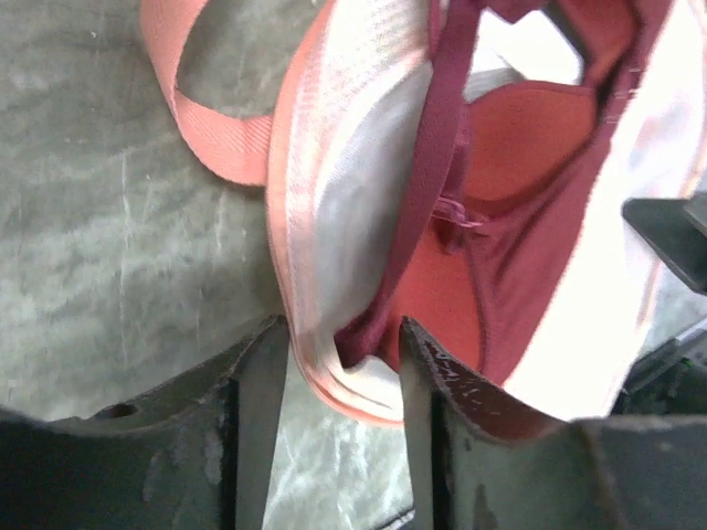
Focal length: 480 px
Which one is less deep in the scene, point x=224, y=275 or point x=18, y=334?
=> point x=18, y=334
the depth at point x=408, y=349? (in millimetres) Just the number.
=> 111
What is the distance between the camera and point x=78, y=329? (in millimetres) Just the number.
=> 139
